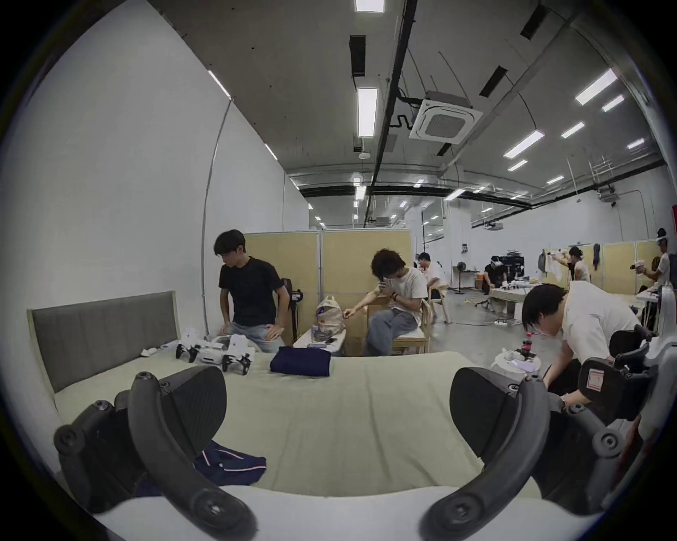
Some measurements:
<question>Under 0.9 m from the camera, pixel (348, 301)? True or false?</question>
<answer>False.</answer>
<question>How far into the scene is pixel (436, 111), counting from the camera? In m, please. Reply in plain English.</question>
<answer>From the lens, pixel (436, 111) is about 2.15 m away.</answer>
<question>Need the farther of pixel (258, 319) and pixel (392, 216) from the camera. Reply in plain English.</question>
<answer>In terms of distance to the camera, between pixel (258, 319) and pixel (392, 216) the larger belongs to pixel (392, 216).</answer>
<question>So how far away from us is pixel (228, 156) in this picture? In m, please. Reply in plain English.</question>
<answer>Pixel (228, 156) has a depth from the camera of 1.90 m.</answer>
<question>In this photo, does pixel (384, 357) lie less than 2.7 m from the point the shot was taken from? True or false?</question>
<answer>True.</answer>
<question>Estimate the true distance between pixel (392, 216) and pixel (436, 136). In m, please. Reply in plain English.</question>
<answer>Measured in 3D, the distance from pixel (392, 216) to pixel (436, 136) is 4.38 m.</answer>
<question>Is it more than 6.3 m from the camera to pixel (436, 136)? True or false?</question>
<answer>False.</answer>
